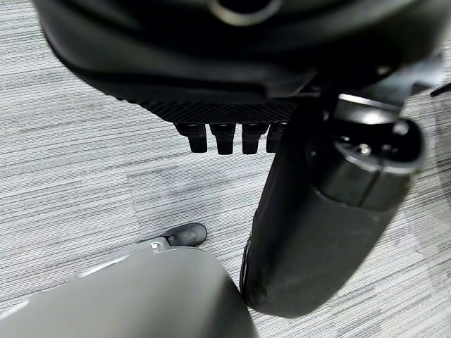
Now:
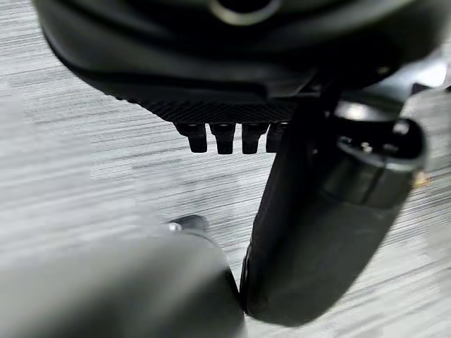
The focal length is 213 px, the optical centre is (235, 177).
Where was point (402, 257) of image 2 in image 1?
[396, 255]
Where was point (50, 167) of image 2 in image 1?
[38, 177]
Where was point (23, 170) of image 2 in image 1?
[9, 181]
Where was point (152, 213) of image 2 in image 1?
[149, 222]
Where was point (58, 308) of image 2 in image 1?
out of view
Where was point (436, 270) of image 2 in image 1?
[427, 266]
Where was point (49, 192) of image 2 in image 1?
[38, 204]
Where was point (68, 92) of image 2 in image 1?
[55, 97]
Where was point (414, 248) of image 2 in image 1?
[406, 246]
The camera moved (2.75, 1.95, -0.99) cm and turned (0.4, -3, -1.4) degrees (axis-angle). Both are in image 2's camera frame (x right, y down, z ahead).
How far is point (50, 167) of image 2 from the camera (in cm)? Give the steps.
Same point in image 1: (38, 177)
Lens distortion: small
With the camera's turn undone = (38, 177) rotated by (-0.4, 3, 1.4) degrees = (58, 174)
Parallax in x = 58 - 50 = 8 px, too small to triangulate
Estimated depth ≈ 55.2 cm
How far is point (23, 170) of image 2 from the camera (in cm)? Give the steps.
Same point in image 1: (9, 181)
Lens distortion: small
With the camera's turn undone = (9, 181) rotated by (-0.4, 3, 1.4) degrees = (31, 177)
Parallax in x = 31 - 23 = 8 px, too small to triangulate
Estimated depth ≈ 54.2 cm
